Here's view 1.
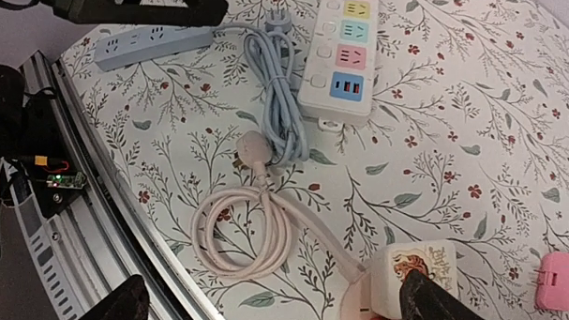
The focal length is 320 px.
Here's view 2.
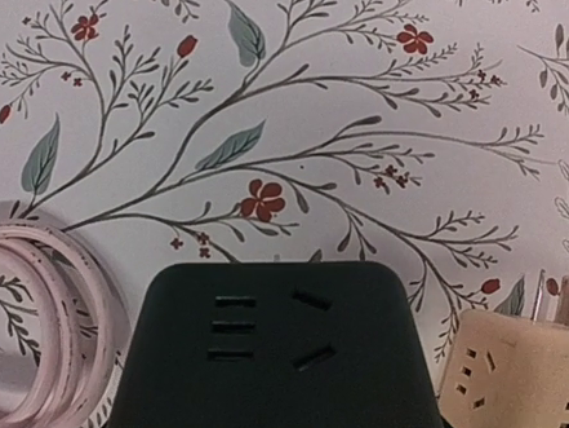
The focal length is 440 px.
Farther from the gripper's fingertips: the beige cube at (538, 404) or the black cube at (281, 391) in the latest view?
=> the beige cube
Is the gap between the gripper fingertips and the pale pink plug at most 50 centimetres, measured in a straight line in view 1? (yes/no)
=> yes
